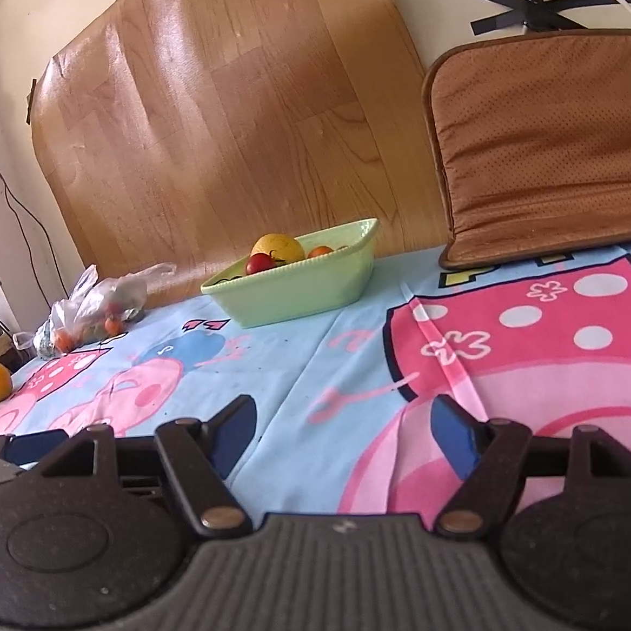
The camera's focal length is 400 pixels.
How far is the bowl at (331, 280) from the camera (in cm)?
37.8
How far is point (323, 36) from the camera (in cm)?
40.2
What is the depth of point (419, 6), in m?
0.374
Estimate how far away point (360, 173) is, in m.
0.502
